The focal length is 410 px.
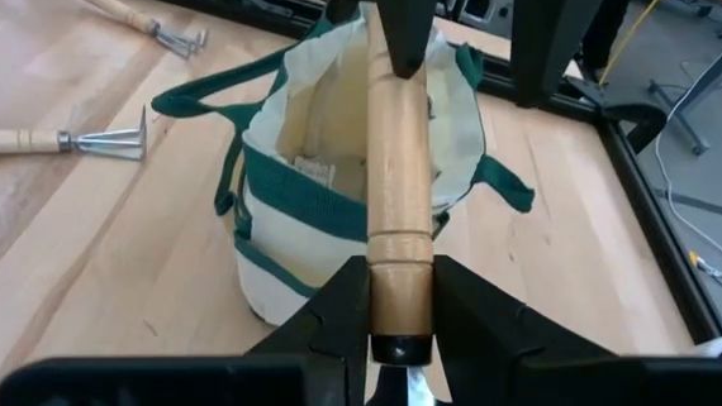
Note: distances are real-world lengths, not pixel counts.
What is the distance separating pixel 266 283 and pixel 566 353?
0.533 feet

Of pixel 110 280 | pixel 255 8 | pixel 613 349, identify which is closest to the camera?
pixel 110 280

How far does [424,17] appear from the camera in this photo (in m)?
0.094

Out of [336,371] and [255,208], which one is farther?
[255,208]

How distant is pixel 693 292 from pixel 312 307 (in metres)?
0.434

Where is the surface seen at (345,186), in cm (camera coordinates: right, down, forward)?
(-1.4, -1.4, 35.4)

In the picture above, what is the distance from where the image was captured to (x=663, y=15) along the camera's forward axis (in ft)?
12.542

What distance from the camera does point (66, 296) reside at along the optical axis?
0.250 metres

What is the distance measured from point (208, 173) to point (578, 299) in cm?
33.4

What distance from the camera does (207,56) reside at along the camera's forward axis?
1.435 feet

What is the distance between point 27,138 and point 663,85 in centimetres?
346.2

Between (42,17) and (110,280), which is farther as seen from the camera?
(42,17)

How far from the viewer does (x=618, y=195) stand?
1.539 ft

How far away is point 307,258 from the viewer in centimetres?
17.9

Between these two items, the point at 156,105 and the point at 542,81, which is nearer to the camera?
the point at 542,81

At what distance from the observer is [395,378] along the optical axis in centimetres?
9.5

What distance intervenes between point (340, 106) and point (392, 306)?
259mm

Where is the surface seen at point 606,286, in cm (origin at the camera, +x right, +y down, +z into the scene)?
(22.4, 7.6, 37.4)

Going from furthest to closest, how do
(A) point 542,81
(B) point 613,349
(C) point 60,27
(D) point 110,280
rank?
(C) point 60,27
(B) point 613,349
(D) point 110,280
(A) point 542,81

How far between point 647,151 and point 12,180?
2.726m

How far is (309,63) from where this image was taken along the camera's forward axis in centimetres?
24.8

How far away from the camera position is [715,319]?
35.6 centimetres

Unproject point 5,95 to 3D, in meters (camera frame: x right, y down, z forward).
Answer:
(-0.296, -0.090, 0.335)
